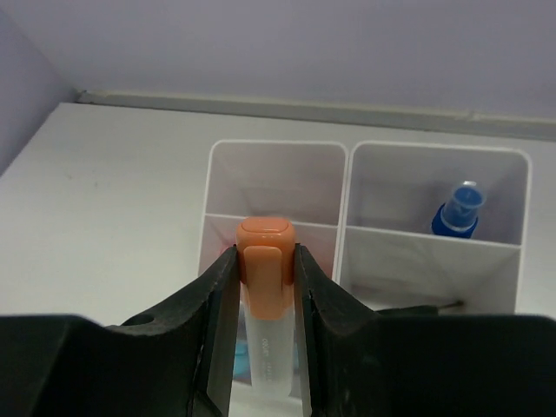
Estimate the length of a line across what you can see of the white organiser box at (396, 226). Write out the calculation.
Actual size ≈ 18.8 cm
Opposite edges: (204, 216), (523, 233)
Size in the image = √((523 − 204)² + (233 − 216)²) = 319 px
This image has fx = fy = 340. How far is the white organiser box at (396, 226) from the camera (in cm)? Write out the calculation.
Depth = focal length × actual size / size in the image = 340 × 18.8 / 319 = 20.0 cm
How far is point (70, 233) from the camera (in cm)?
41.1
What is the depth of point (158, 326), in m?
0.068
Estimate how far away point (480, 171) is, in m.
0.197
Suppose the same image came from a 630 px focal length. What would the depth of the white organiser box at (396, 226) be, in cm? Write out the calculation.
Depth = focal length × actual size / size in the image = 630 × 18.8 / 319 = 37.1 cm
